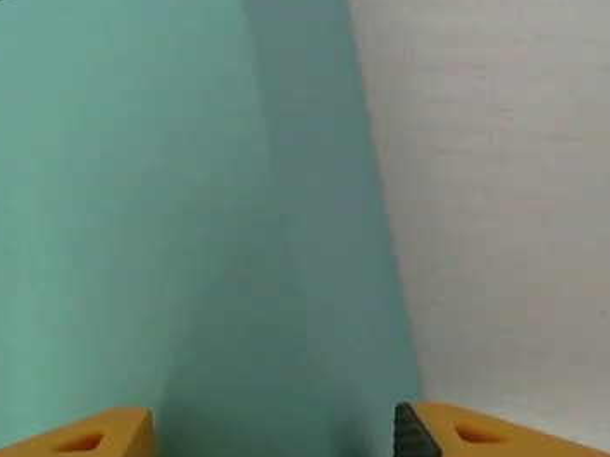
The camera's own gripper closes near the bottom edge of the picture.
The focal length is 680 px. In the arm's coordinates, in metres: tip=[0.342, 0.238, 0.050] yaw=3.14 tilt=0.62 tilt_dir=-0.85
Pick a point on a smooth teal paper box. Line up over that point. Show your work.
Smooth teal paper box: pixel (85, 176)
Where the gripper would land: (289, 441)
Error right in the picture ≈ -0.026 m
Error up in the picture ≈ 0.037 m
Picture right, in the arm's axes = (cos(yaw), sin(yaw)) = (cos(3.14), sin(3.14)) = (-1.000, 0.002)
Picture up, in the arm's axes = (-sin(yaw), cos(yaw)) = (-0.002, -1.000)
Move = error right × picture right + error up × picture up = -0.026 × (-1.000, 0.002) + 0.037 × (-0.002, -1.000) = (0.026, -0.037) m
Target = tip + move = (0.342, 0.238) + (0.026, -0.037) = (0.368, 0.201) m
Distance to move = √(0.026² + (-0.037)²) = 0.045 m
Already lined up (within 0.02 m)? 0.045 ≥ 0.02, so no
